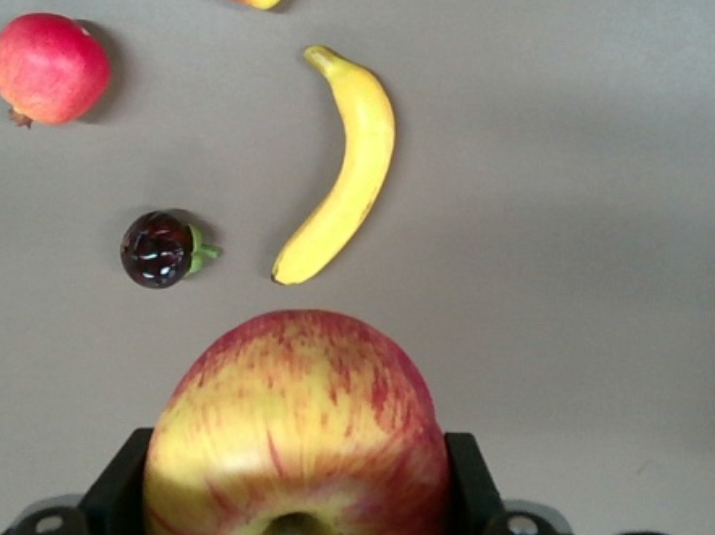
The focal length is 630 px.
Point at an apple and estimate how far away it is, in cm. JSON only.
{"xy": [295, 482], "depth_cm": 12.3}
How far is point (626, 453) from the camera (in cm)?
58.5
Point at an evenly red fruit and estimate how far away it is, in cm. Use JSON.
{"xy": [47, 65], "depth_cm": 43.4}
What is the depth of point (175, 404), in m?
0.138
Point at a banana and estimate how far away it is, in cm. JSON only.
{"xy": [363, 106], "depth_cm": 46.5}
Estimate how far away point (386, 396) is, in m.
0.133
